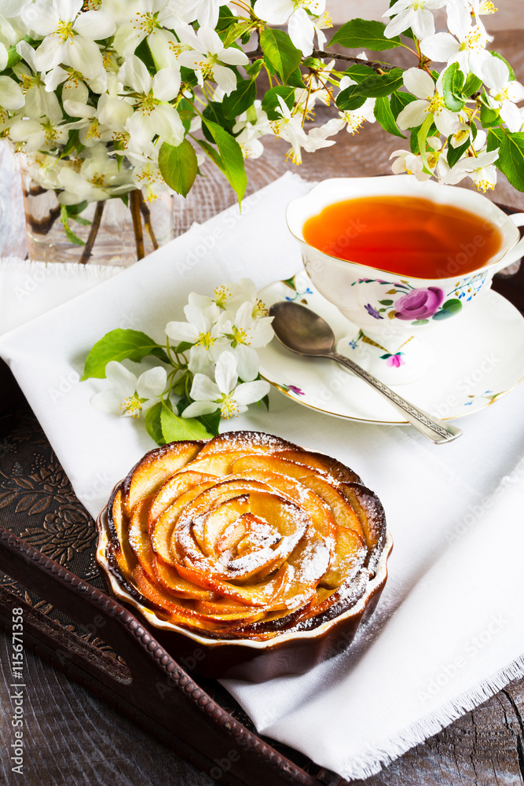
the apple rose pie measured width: 113 mm
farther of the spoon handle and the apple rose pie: The spoon handle
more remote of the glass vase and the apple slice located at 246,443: The glass vase
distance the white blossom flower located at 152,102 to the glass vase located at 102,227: 147 mm
